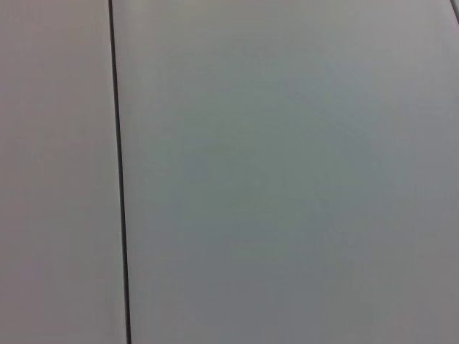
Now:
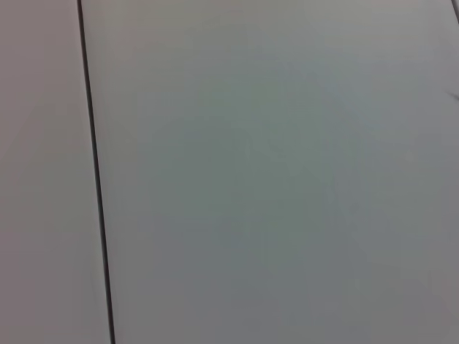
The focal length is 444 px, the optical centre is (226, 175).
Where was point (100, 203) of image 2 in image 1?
[126, 253]
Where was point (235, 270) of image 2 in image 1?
[257, 326]
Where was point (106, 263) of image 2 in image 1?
[129, 314]
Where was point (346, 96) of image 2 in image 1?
[370, 153]
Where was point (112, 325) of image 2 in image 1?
out of view
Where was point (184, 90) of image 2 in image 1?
[211, 144]
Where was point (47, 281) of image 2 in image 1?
[71, 331]
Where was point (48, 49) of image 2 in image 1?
[84, 104]
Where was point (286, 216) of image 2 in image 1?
[309, 272]
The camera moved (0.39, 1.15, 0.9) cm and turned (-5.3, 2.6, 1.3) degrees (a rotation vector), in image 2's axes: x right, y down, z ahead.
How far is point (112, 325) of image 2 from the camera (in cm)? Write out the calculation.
In image 1: out of view, so can't triangulate
Depth by eye ≈ 38.3 cm
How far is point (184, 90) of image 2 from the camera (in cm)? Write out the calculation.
In image 1: (211, 144)
Lens distortion: small
Without the rotation = (211, 144) rotated by (5.3, -2.6, -1.3) degrees = (189, 103)
Disparity in y = 103 - 90 = 13 px
Pixels from centre = 103 - 175 = -72 px
Depth = (focal length · move down - pixels from centre · move ahead) / disparity = (444 · 1.15 - (-72) · 0.9) / 13 = (510.6 - (-64.8)) / 13 = 575.4 / 13 = 44.3 cm
